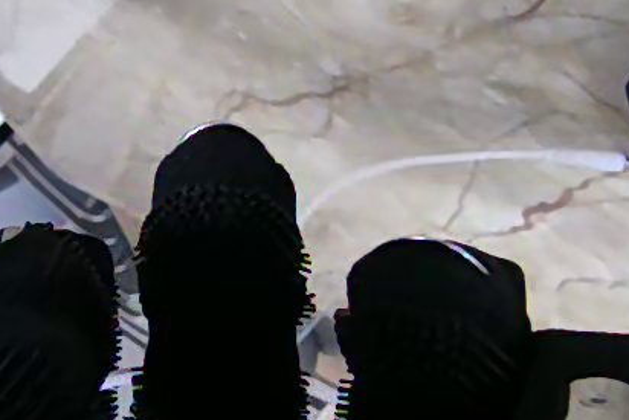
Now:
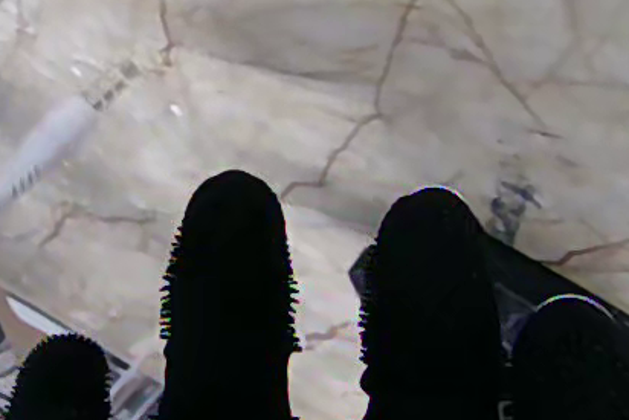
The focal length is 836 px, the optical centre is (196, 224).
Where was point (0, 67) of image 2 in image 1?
out of view
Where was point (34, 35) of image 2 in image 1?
out of view
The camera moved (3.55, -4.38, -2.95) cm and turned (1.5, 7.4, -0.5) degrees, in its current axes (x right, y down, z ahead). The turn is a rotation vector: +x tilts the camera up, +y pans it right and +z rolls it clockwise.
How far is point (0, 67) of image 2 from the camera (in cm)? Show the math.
In image 1: out of view, so can't triangulate
Depth ≈ 35.4 cm
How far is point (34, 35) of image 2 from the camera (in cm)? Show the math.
In image 1: out of view, so can't triangulate
Depth ≈ 30.5 cm
